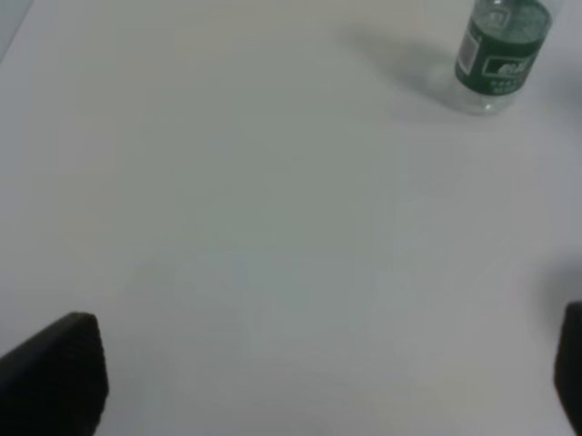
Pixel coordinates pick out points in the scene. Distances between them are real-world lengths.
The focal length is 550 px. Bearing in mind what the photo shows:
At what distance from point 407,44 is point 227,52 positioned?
165 mm

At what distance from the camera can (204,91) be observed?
18.60 inches

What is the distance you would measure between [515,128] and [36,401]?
434 mm

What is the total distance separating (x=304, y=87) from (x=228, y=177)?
4.54 inches

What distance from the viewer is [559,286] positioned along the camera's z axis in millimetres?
371

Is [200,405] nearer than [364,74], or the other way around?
[200,405]

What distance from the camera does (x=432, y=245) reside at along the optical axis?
0.388 metres

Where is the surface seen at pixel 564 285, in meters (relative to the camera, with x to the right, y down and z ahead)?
(0.179, 0.043, 0.371)

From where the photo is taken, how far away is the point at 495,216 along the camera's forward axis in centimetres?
40.4

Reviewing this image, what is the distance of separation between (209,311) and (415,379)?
0.133 meters

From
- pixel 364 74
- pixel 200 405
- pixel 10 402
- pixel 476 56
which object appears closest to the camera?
pixel 10 402

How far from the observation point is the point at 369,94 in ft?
1.553

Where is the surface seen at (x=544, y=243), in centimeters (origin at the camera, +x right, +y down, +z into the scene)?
(17.4, 1.6, 39.1)

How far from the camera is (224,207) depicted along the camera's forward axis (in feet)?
1.328

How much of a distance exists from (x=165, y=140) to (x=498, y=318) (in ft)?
0.917

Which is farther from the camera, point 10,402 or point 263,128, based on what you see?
point 263,128

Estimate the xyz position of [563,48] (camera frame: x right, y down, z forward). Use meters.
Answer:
(0.245, -0.159, 0.511)

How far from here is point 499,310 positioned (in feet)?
1.179

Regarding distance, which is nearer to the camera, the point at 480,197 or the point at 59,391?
the point at 59,391

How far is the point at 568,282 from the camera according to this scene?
1.225 ft

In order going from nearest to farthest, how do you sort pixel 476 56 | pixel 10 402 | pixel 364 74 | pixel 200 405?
pixel 10 402 → pixel 200 405 → pixel 476 56 → pixel 364 74

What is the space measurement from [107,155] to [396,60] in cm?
26.3

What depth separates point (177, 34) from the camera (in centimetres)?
51.3
